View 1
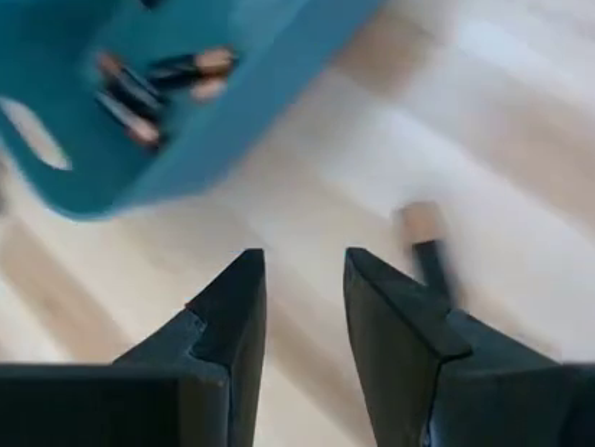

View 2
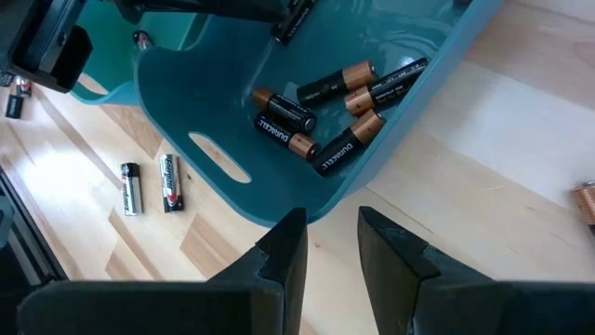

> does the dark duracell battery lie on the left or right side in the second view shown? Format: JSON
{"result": "right"}
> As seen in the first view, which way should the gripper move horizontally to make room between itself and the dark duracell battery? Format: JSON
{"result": "right"}
